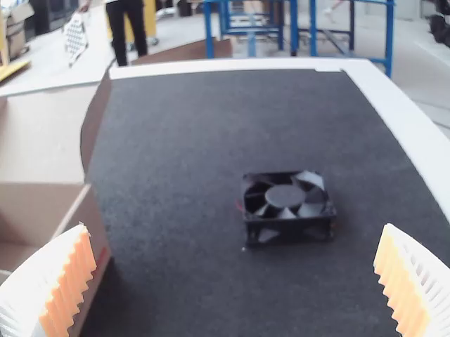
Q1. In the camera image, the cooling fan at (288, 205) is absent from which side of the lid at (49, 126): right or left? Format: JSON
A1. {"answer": "left"}

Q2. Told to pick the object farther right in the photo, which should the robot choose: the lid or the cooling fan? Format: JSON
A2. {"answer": "the cooling fan"}

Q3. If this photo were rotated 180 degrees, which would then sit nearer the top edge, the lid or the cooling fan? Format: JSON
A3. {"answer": "the cooling fan"}

